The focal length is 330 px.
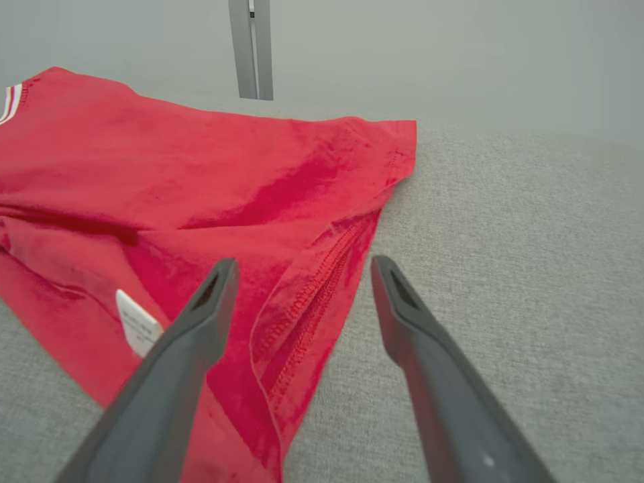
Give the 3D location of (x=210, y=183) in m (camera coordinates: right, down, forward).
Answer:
(-0.076, -0.039, 0.219)

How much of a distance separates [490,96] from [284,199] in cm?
59.7

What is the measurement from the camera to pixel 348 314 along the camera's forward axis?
17.4cm

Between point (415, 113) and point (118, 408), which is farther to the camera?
point (415, 113)

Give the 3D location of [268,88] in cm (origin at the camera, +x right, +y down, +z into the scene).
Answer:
(-11.2, -32.3, 68.8)

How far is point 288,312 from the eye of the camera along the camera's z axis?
6.43 inches

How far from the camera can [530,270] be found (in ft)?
0.681

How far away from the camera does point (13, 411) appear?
5.20 inches

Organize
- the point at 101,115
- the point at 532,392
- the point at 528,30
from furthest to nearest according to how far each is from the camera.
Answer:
the point at 528,30, the point at 101,115, the point at 532,392

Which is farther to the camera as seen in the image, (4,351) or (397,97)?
(397,97)

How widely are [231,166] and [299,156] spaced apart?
0.163ft

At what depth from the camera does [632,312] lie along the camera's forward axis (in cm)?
19.1

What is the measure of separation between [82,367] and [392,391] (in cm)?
14.4

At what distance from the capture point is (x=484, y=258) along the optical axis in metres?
0.211

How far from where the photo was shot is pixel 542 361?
165mm

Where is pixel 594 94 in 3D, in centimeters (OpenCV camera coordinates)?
(49.2, -26.6, 62.3)

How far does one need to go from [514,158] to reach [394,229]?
0.168 metres

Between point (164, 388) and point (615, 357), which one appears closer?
point (164, 388)

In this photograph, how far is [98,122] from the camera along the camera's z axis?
10.54 inches

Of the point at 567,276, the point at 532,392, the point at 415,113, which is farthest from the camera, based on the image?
the point at 415,113

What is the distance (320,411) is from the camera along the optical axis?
143mm

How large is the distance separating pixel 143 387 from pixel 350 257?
147 mm

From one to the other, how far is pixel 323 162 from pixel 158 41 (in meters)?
0.630
